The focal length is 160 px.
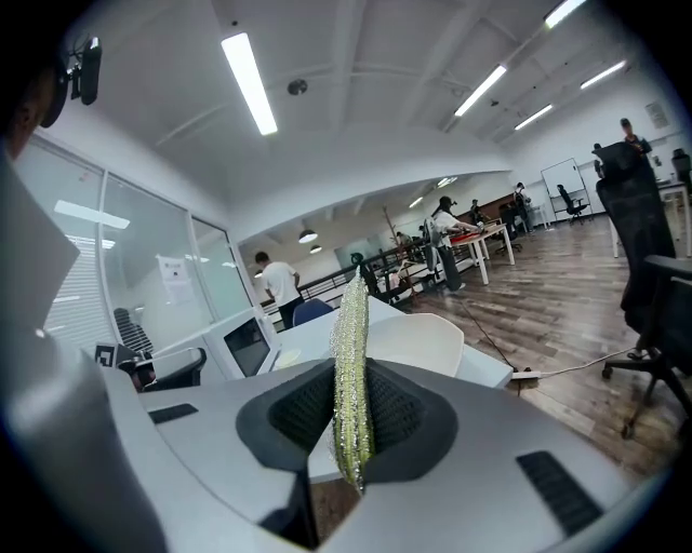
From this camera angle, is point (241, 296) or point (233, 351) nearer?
point (233, 351)

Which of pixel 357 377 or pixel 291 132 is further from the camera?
pixel 291 132

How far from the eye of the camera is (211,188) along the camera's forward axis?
194.4cm

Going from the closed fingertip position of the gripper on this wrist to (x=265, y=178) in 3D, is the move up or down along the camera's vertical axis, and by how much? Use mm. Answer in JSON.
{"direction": "up", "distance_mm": 1754}

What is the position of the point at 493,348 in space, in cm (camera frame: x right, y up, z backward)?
(116.0, -57.6, -101.3)

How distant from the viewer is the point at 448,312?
1.885 m

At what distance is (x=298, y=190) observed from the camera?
8.270ft

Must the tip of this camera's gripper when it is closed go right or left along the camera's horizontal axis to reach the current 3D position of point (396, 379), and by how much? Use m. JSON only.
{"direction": "right", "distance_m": 0.030}

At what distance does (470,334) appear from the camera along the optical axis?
1322 millimetres

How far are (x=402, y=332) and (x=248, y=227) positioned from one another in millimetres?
2947

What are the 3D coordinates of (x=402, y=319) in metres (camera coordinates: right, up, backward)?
(0.136, -0.109, -0.409)

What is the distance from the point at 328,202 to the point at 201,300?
2285 millimetres

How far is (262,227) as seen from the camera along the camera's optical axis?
248.8 cm

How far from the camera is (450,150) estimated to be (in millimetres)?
2815

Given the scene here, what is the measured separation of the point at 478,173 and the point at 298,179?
4116mm

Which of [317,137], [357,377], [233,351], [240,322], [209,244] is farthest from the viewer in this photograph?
[317,137]

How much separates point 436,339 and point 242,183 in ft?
11.077

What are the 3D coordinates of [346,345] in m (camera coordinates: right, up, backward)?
(-0.002, -0.042, -0.096)

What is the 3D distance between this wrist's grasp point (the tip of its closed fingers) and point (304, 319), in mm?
1524

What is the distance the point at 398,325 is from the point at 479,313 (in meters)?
1.769

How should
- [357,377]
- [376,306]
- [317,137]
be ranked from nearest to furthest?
[357,377]
[376,306]
[317,137]

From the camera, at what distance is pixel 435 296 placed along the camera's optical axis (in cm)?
252.1

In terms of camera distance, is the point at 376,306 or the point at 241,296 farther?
the point at 241,296

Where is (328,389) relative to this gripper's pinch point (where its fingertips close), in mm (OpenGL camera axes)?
(-6, -11, 24)

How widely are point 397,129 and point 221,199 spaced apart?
3.652m

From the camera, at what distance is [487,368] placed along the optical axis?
0.743ft

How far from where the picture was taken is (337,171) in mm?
2590
